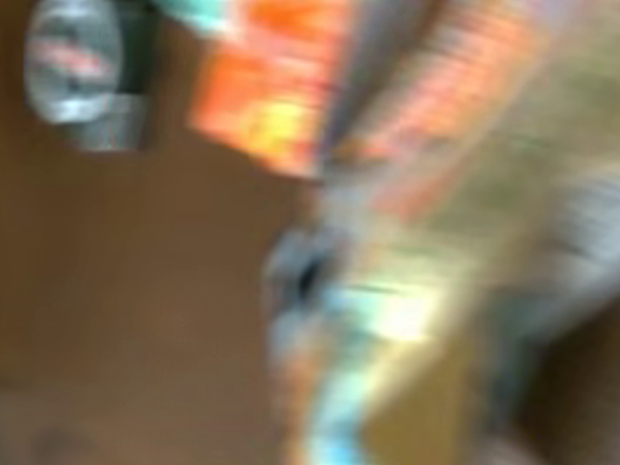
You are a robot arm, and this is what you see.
1. Pick the farther one: the point at [182, 224] or the point at [416, 294]. Return JSON.
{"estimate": "point at [182, 224]"}
2. Estimate the distance that separates the point at [15, 135] and the point at [618, 412]. (in centimetres) A rough figure will do. Return JSON.
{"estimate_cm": 35}
3. Give me the depth of the point at [15, 135]. (in centimetres) A rough figure will do. Return JSON.
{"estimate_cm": 42}
4. Tell me the distance from the viewpoint to the point at [250, 358]. (in centimetres) A rough figure will do. Return JSON.
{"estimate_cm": 28}
